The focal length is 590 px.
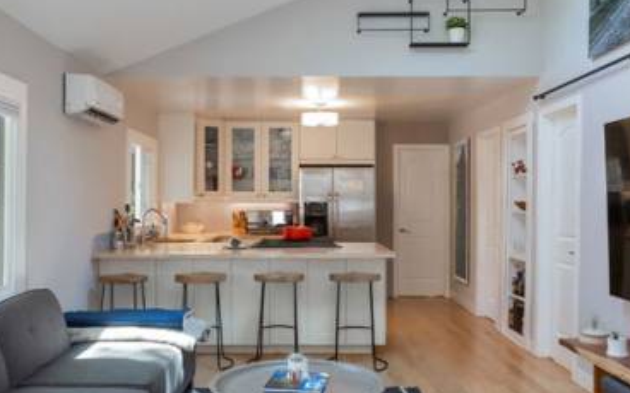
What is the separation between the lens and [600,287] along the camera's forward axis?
3.86 metres

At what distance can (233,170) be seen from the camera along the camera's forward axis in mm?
7174

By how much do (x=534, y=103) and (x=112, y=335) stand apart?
375 cm

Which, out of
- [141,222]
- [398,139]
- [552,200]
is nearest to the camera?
[552,200]

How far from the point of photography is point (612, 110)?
3.76 m

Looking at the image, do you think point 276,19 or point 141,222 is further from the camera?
point 141,222

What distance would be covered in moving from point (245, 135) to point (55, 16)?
3618 mm

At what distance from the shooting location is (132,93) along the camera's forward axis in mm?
5598

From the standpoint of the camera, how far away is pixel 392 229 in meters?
7.91

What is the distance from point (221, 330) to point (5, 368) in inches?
90.3

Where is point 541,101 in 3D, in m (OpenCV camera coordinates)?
(1.83, -0.77, 4.83)

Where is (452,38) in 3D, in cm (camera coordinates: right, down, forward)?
(110, -127, 477)

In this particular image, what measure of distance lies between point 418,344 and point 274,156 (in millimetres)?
2992

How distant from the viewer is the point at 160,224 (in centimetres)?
661

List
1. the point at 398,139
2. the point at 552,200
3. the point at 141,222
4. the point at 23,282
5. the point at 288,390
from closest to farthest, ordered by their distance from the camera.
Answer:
the point at 288,390 < the point at 23,282 < the point at 552,200 < the point at 141,222 < the point at 398,139

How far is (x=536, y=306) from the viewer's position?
16.4ft

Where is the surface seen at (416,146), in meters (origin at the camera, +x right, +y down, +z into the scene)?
(1.35, -0.67, 7.91)

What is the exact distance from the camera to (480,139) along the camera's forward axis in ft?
21.5

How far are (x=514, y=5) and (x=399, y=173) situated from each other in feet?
10.9

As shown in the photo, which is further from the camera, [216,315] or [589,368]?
[216,315]

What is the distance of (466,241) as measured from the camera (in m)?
7.10

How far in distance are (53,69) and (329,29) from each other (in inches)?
85.5

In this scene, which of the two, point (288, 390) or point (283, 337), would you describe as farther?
point (283, 337)
